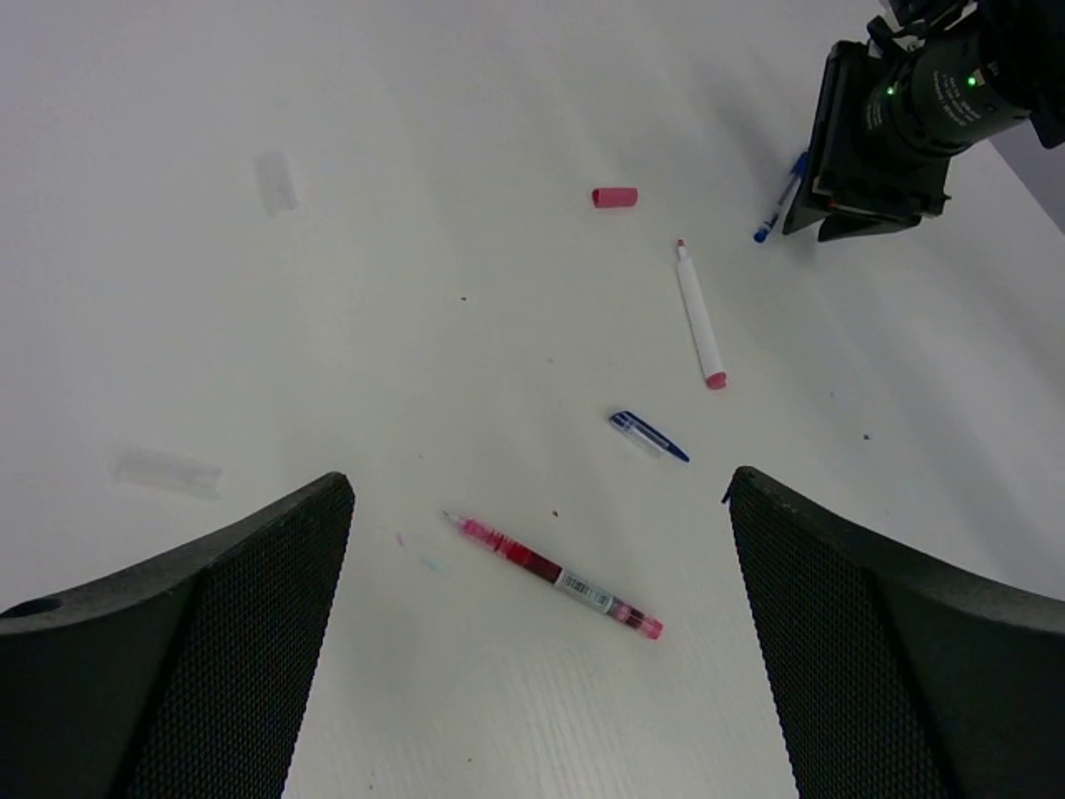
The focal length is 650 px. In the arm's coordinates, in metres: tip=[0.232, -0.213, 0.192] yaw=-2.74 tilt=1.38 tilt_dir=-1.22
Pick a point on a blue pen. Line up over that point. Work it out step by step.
Blue pen: pixel (626, 423)
Going straight down, the gripper lands at: (438, 620)
Error right in the image ~ 0.099 m
Error up in the image ~ 0.112 m
Image right, in the arm's axes = (cos(yaw), sin(yaw)) = (cos(-2.74), sin(-2.74)) = (-0.920, -0.391)
Image up, in the arm's axes = (-sin(yaw), cos(yaw)) = (0.391, -0.920)
Move = error right * image right + error up * image up = 0.099 * (-0.920, -0.391) + 0.112 * (0.391, -0.920) = (-0.047, -0.142) m
Target = tip + move = (0.232, -0.213) + (-0.047, -0.142) = (0.185, -0.355) m
Distance to move = sqrt((-0.047)**2 + (-0.142)**2) = 0.150 m
Lined up already (within 0.02 m)? 0.150 >= 0.02, so no
